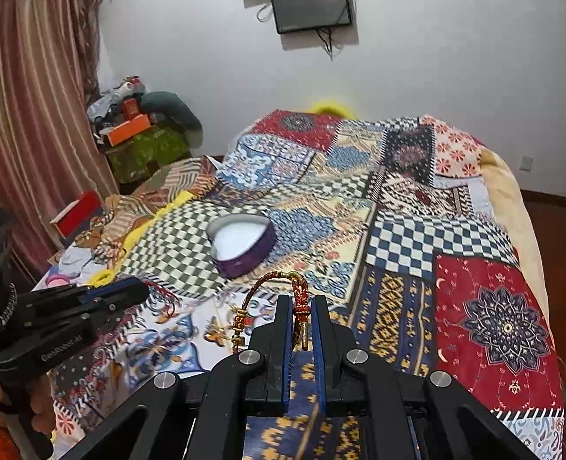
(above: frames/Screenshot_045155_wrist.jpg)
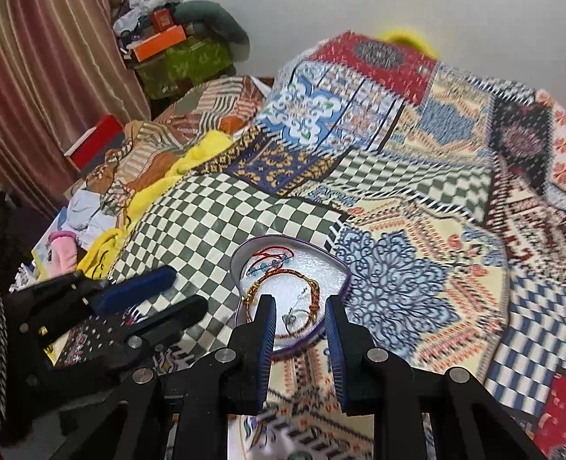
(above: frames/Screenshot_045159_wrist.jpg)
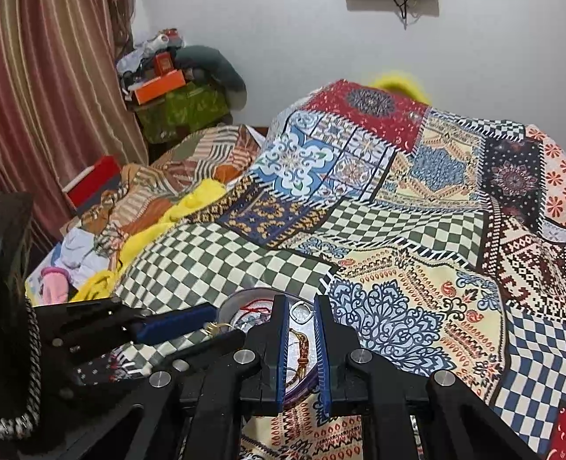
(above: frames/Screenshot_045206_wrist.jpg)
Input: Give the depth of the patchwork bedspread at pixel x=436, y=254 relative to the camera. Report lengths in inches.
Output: 9.8 inches.
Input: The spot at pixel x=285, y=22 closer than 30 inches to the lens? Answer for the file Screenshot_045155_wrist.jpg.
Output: No.
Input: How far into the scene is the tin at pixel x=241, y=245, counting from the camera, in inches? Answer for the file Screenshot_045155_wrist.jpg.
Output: 14.5 inches.
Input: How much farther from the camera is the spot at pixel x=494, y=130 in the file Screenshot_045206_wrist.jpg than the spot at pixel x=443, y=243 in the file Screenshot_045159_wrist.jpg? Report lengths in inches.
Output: 7.9 inches.
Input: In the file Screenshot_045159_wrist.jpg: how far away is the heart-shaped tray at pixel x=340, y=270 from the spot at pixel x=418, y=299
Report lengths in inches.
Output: 2.9 inches.
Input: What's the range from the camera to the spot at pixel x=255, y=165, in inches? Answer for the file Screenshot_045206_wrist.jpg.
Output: 16.7 inches.
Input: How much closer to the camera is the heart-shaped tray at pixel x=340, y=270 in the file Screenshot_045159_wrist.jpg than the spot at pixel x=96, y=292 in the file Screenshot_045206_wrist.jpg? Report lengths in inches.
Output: 11.5 inches.
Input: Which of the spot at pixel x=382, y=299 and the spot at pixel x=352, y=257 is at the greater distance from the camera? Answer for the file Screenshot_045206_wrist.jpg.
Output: The spot at pixel x=352, y=257.
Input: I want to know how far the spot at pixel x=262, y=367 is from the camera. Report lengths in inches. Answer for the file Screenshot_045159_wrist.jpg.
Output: 3.0 inches.
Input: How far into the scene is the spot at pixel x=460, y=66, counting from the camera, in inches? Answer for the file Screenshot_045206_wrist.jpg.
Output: 32.7 inches.
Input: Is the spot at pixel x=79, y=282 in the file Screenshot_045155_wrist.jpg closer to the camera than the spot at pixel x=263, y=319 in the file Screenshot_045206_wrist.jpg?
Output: No.
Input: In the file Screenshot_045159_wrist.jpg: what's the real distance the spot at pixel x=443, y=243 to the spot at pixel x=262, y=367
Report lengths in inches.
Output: 8.7 inches.
